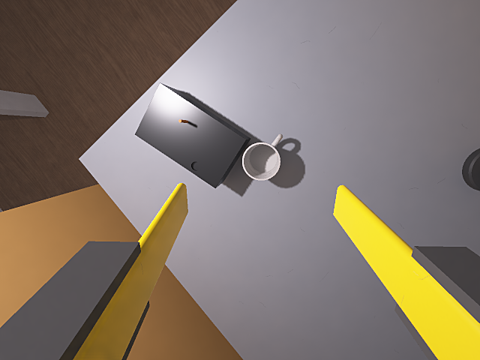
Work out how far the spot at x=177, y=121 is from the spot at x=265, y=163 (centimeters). 20
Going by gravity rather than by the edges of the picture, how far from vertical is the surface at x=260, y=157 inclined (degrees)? 90
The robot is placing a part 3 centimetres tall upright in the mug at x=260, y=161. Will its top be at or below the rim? Yes
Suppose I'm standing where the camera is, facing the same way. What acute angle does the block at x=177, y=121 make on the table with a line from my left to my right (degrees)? 32
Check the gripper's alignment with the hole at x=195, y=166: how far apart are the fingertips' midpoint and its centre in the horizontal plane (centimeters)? 16
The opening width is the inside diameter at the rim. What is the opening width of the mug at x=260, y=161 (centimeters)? 7
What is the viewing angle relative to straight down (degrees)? 15
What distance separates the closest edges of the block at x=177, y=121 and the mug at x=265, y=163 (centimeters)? 1
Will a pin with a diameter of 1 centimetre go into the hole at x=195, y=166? Yes
